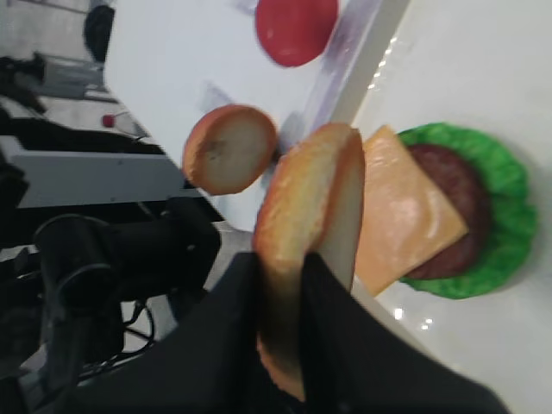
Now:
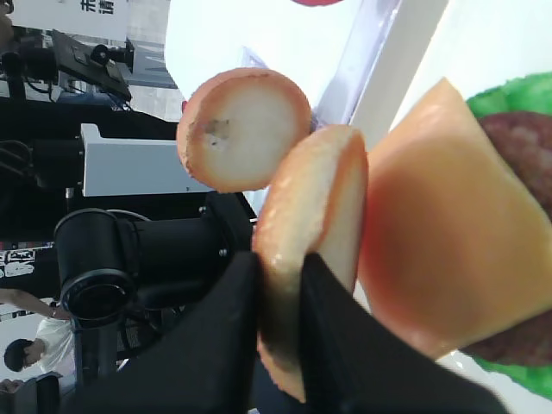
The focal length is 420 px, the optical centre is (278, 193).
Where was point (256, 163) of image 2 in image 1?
[239, 173]
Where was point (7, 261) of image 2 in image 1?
out of view
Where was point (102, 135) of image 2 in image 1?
[25, 148]
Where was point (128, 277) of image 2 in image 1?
[115, 270]
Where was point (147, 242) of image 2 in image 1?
[123, 242]
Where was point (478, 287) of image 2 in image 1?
[410, 237]
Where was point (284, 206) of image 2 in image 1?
moved
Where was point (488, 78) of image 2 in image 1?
[403, 121]
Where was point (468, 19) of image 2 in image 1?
[391, 84]
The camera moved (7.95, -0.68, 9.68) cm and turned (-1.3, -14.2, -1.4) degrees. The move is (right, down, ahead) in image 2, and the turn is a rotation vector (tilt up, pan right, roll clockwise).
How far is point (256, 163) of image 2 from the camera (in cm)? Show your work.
Match in image 1: (239, 173)
Lens distortion: small
With the camera's turn undone = (239, 173) rotated by (1.3, 14.2, 1.4) degrees = (344, 164)
Parallax in x = 344 - 256 = 88 px
Pixels from centre = 344 - 278 = 66 px
Depth = (focal length * move right - pixels from centre * move ahead) / parallax = (420 * 7.95 - 66 * 9.68) / 88 = (3339 - 638.88) / 88 = 2700.12 / 88 = 30.7 cm
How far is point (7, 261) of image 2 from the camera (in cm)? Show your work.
Match in image 1: out of view, so can't triangulate
Depth ~ 238.5 cm
